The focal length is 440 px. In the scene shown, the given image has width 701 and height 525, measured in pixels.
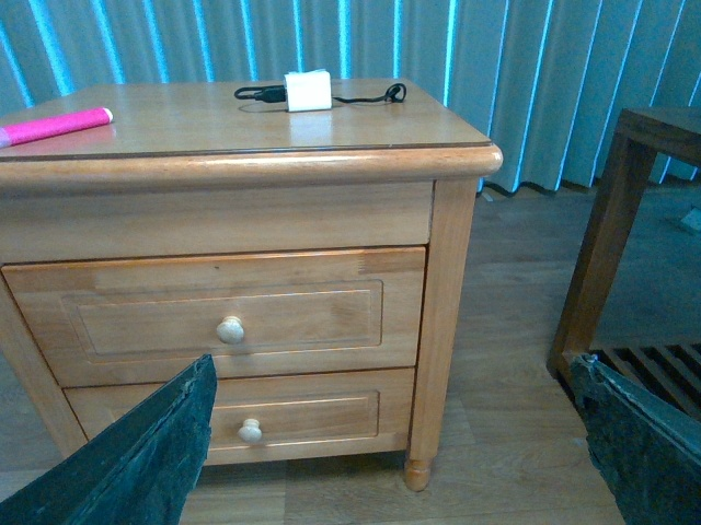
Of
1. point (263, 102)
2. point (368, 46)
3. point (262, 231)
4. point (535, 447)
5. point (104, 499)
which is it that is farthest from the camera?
point (368, 46)

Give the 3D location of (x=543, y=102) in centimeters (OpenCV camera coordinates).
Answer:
(66.3, -57.3, 149.3)

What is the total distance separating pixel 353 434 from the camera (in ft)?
1.721

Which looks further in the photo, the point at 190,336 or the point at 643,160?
the point at 643,160

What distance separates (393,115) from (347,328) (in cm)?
22.5

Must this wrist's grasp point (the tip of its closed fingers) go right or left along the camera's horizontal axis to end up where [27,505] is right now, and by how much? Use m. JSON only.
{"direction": "left", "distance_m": 0.053}

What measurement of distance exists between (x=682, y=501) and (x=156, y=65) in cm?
148.4

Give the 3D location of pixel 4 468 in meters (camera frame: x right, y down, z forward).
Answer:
(-0.526, 0.305, 0.656)

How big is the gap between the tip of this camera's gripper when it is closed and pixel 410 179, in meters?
0.276

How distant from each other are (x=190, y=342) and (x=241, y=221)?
14.4 cm

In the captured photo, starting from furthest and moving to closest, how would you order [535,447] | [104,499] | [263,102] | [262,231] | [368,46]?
1. [368,46]
2. [535,447]
3. [263,102]
4. [262,231]
5. [104,499]

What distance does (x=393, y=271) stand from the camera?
402mm

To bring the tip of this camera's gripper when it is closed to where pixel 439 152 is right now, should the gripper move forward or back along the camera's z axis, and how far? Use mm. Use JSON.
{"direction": "forward", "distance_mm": 248}

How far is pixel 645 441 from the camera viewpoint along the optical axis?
0.075 metres

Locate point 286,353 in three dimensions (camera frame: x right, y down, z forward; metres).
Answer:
(-0.066, 0.087, 0.443)

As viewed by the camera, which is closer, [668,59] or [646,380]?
[646,380]

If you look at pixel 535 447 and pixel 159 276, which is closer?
pixel 159 276

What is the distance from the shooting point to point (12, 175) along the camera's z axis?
12.68 inches

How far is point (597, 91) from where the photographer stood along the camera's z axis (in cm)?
145.7

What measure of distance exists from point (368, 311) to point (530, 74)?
4.298ft

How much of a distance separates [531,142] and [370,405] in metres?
1.394

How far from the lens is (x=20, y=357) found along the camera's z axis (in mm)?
422

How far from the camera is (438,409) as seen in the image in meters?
0.511

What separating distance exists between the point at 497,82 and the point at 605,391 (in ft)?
5.160

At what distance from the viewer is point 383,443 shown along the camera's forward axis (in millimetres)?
539

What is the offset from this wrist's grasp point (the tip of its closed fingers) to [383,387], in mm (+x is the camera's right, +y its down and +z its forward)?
(28, 111, 383)

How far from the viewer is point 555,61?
4.637 feet
